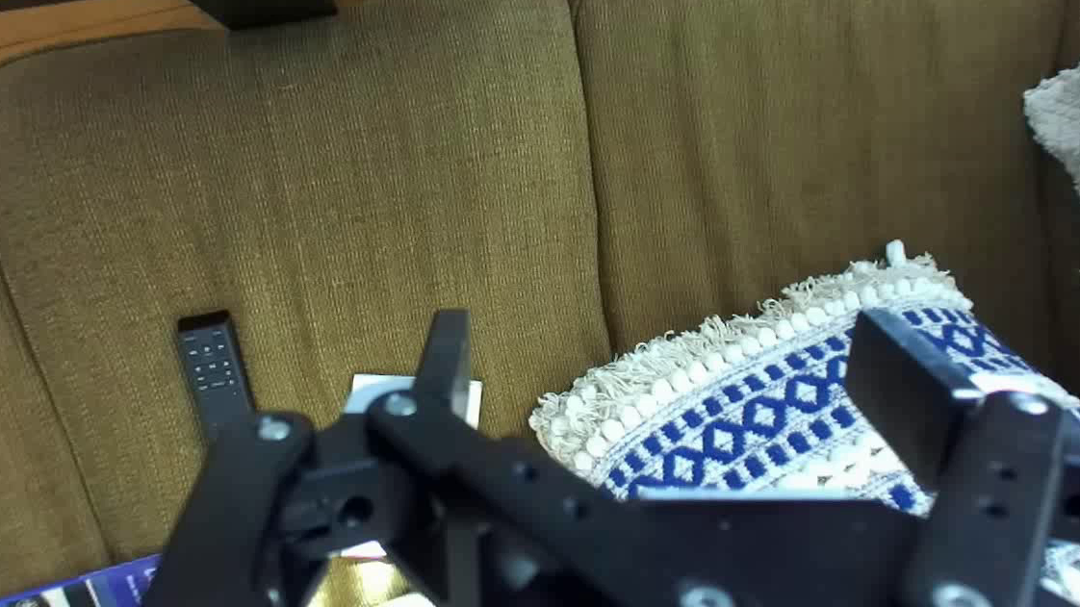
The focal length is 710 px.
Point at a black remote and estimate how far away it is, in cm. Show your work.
Position in the image: (211, 355)
Edges: (187, 381), (243, 367)
Size in pixels = sqrt((243 - 187)**2 + (381 - 367)**2) = 58 px
Real size ~ 5.1 cm
Distance = focal length * real size / size in pixels = 710 * 5.1 / 58 = 62.4 cm
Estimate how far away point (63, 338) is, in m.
0.637
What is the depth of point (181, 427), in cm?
66.5
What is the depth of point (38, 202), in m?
0.613
